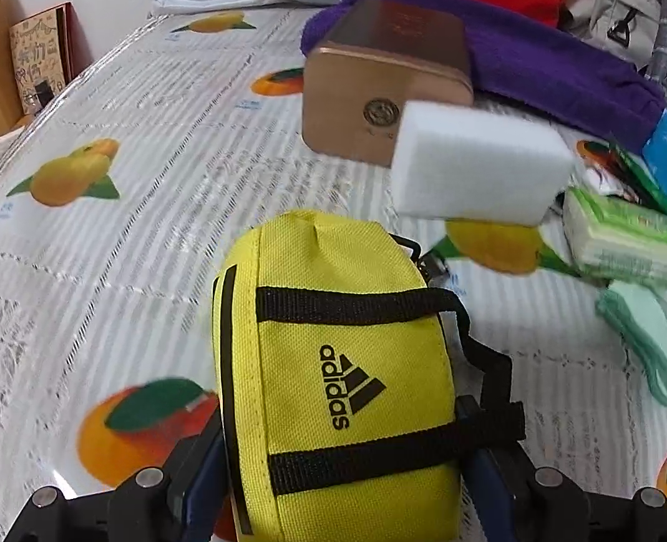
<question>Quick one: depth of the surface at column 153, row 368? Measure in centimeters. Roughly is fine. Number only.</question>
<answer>13</answer>
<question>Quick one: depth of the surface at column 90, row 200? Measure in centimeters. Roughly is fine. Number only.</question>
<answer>18</answer>
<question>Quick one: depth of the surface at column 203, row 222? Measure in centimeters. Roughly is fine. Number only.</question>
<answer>17</answer>
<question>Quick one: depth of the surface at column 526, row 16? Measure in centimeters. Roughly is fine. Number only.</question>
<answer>35</answer>
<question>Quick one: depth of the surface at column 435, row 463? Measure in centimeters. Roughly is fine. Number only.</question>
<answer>9</answer>
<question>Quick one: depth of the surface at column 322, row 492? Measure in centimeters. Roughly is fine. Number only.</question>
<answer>8</answer>
